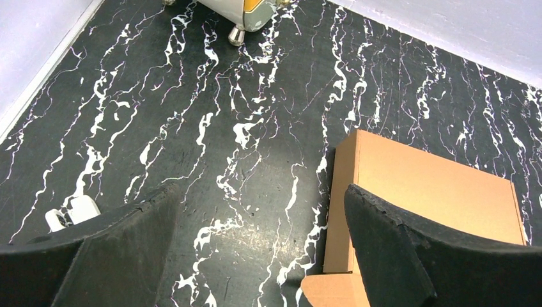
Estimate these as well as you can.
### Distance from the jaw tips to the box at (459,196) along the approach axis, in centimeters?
About 11.4 centimeters.

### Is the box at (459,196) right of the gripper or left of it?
Right.

